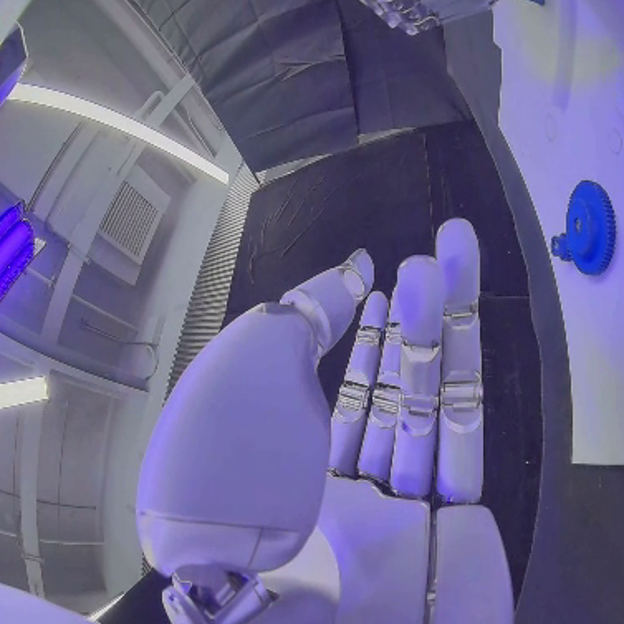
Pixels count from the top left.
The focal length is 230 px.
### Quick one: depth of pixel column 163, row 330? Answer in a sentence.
That's 4.9 ft.

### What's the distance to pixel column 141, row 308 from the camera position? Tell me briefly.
Looks like 5.5 ft.

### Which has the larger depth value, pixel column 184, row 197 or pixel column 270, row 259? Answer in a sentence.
It would be pixel column 184, row 197.

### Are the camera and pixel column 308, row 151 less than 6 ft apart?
Yes.

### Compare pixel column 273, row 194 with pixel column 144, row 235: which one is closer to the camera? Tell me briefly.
Should be pixel column 273, row 194.

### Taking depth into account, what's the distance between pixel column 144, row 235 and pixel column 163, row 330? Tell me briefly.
About 2.7 ft.

